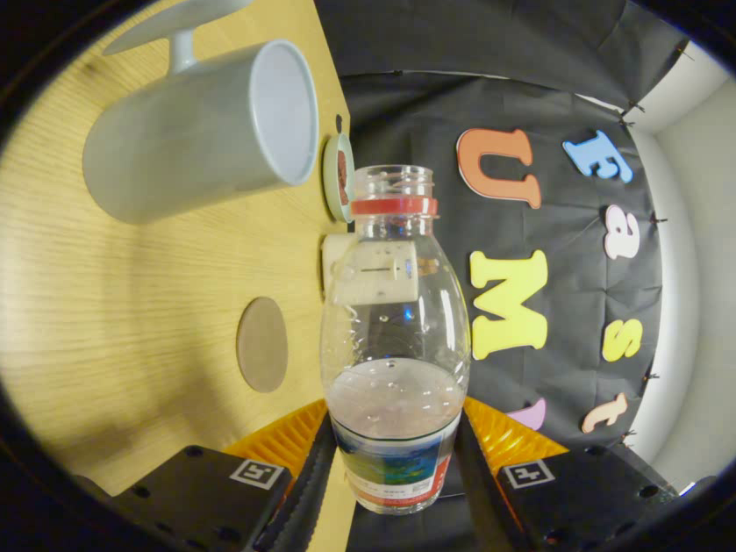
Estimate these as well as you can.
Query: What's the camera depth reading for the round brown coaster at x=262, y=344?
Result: 26.1 cm
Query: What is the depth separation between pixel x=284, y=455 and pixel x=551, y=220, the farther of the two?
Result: 74.7 cm
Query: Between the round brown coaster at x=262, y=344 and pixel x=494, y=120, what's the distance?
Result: 107.9 cm
